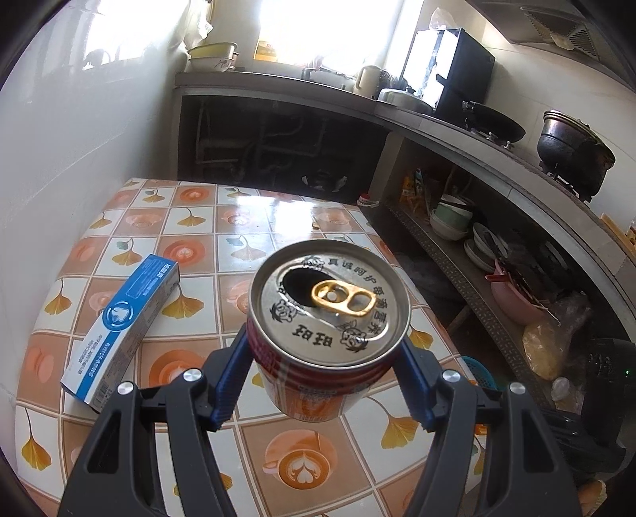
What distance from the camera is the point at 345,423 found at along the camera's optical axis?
20.1 centimetres

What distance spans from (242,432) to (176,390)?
0.495ft

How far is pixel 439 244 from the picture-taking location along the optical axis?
81.5 centimetres

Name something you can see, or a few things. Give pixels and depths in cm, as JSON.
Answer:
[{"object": "red drink can", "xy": [330, 318], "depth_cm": 9.1}, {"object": "tiled table", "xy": [199, 223], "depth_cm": 38.8}]

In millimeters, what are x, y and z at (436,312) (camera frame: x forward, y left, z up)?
(1051, -558, -212)

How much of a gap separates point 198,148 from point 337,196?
0.909 meters

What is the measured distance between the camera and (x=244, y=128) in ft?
3.976

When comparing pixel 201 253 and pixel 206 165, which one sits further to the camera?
pixel 206 165

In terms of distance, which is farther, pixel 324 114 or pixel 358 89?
pixel 358 89

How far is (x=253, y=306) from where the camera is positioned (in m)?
0.091

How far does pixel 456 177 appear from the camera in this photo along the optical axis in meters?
1.041

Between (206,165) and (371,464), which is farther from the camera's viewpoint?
(206,165)

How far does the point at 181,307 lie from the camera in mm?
255

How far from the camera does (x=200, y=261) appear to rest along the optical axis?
32.2 centimetres

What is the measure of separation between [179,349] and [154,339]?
0.034 meters

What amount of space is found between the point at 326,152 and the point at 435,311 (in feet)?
3.507

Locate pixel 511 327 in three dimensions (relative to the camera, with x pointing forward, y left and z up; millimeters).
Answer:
(549, -581, -180)

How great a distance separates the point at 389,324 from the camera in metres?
0.093
